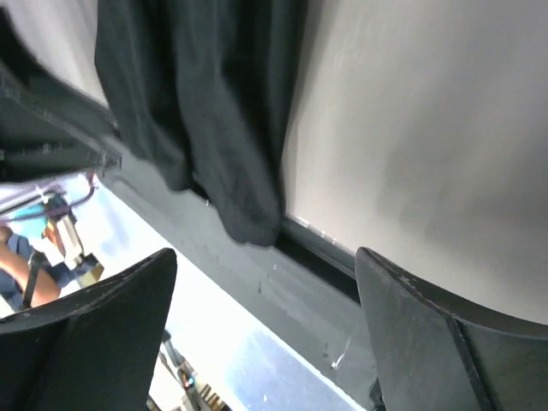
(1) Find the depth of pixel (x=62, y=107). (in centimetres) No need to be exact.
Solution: 29 centimetres
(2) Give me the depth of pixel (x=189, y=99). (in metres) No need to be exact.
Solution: 0.22 metres
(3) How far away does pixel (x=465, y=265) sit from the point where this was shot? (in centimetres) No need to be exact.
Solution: 14 centimetres
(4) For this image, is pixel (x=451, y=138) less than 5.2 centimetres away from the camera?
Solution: No
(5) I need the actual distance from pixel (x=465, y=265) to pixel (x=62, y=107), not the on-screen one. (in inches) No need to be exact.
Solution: 13 inches
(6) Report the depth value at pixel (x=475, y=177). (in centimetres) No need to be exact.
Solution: 12 centimetres
